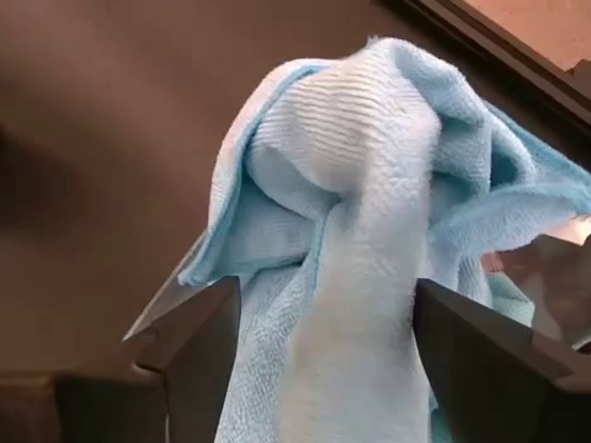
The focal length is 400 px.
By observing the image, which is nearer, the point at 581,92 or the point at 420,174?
the point at 420,174

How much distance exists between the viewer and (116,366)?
59 mm

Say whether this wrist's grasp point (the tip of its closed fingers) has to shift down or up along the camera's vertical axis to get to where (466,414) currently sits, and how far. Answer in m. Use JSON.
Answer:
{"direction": "down", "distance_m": 0.019}

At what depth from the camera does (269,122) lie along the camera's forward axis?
12.4 cm

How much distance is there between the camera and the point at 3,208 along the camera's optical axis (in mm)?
311

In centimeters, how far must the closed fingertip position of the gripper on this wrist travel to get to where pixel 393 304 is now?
1.7

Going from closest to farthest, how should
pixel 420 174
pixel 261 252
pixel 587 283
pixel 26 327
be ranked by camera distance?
pixel 420 174
pixel 261 252
pixel 587 283
pixel 26 327

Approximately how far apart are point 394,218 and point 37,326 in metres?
0.296

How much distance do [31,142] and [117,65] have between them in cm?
9.3

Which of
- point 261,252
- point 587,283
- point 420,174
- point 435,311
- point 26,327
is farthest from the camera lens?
point 26,327

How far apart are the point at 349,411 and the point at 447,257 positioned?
0.185ft

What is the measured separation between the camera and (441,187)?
12.8 cm

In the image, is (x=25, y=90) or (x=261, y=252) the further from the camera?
(x=25, y=90)

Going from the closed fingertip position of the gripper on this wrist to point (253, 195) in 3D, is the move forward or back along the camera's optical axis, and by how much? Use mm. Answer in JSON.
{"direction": "forward", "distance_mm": 38}

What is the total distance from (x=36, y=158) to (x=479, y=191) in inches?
12.95

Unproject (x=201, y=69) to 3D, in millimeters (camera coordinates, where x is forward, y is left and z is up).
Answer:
(314, 74, 120)

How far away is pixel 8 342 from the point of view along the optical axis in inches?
11.47

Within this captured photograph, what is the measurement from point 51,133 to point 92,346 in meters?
0.172

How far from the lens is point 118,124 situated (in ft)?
1.026

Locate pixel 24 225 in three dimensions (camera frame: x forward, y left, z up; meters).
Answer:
(0.306, 0.211, -0.003)

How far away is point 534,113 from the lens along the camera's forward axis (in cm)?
28.2

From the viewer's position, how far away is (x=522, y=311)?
0.188m

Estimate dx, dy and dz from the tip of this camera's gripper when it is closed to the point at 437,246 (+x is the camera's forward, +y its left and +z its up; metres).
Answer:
(0.017, -0.035, 0.011)

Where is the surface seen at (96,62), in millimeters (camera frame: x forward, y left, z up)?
(325, 164, 131)

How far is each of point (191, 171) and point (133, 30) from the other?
0.444 ft

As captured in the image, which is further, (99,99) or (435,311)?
(99,99)

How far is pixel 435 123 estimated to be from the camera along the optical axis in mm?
117
